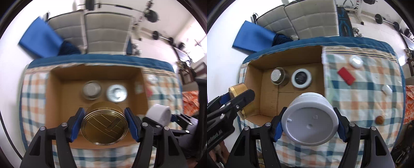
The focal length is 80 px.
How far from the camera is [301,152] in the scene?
257mm

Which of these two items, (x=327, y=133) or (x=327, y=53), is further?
(x=327, y=53)

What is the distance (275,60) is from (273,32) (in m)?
0.667

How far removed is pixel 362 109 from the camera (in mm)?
232

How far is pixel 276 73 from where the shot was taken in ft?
0.894

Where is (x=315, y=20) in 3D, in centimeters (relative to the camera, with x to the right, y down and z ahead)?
(5.1, -54.6, 46.2)

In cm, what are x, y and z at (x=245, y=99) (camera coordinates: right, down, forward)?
(-9.7, 1.7, 9.1)

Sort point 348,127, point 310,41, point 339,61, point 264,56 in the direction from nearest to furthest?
point 348,127 < point 264,56 < point 339,61 < point 310,41

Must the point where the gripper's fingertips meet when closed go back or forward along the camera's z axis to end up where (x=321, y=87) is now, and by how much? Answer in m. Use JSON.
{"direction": "forward", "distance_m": 0.151}

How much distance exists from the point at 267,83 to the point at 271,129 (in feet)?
1.083

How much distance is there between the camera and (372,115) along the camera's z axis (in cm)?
21.4

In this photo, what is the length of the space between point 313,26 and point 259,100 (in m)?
0.686

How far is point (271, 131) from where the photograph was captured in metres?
0.066

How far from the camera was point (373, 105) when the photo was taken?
0.218 metres

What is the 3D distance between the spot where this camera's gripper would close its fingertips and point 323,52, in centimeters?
14.3

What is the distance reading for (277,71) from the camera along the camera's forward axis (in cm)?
27.3

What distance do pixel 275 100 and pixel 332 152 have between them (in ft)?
1.078

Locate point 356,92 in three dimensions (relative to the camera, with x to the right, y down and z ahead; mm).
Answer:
(169, 17, 246)

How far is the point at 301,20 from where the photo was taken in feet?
1.535

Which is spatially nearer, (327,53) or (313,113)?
(313,113)

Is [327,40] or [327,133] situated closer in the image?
[327,133]

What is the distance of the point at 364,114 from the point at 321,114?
0.247 meters

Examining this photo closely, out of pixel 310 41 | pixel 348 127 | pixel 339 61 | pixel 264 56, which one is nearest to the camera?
pixel 348 127

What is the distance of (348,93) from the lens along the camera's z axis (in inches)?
10.04

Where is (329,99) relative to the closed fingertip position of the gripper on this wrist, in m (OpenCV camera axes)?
(0.070, 0.003, 0.140)

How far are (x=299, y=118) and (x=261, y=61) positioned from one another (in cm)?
29.9

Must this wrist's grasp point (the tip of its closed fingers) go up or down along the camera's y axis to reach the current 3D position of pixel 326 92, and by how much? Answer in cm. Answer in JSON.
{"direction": "up", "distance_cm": 2.6}
